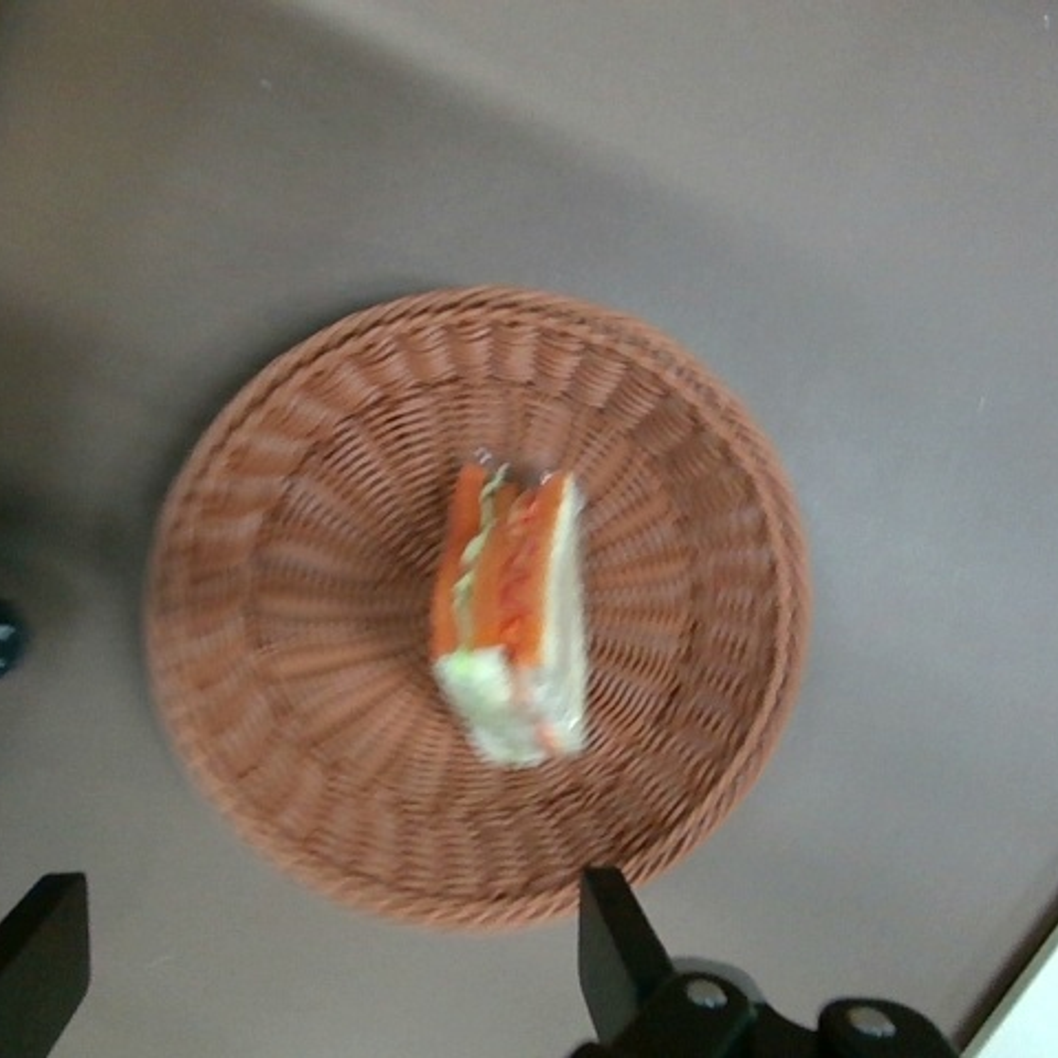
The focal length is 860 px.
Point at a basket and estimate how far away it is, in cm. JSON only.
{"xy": [294, 662], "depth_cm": 41.3}
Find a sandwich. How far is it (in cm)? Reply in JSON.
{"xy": [510, 618], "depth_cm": 30.4}
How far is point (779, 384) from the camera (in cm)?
41.9
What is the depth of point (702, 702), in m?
0.418
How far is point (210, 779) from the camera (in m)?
0.383
